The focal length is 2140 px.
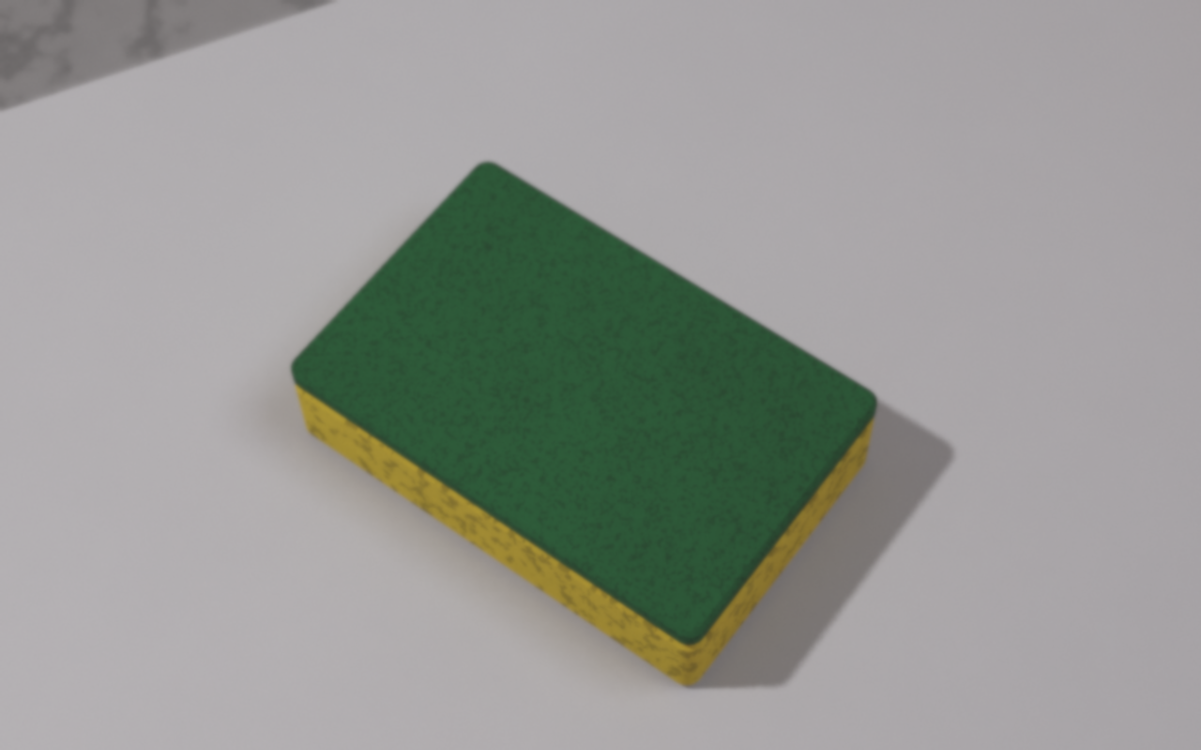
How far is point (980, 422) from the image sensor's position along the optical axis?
499 mm

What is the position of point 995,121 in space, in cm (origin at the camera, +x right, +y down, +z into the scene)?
(10.0, -6.4, 54.3)

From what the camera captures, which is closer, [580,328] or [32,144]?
[580,328]

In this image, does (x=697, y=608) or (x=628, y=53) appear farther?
(x=628, y=53)

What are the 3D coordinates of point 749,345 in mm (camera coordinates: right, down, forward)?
(33, -7, 476)

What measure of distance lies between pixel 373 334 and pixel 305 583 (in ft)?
0.190

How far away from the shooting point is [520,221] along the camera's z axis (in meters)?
0.494

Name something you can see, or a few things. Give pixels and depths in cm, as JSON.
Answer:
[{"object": "sponge", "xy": [586, 417], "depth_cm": 46.7}]

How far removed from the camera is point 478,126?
1.784 ft

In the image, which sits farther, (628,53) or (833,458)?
(628,53)

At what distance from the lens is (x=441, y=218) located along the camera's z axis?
0.494 meters

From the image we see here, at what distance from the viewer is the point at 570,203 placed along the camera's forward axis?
0.531m

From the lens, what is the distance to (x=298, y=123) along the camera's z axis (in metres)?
0.545

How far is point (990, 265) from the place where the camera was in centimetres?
52.1

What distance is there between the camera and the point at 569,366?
18.66 inches

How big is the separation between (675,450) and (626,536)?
2.3 centimetres

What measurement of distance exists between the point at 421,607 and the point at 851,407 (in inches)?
4.13
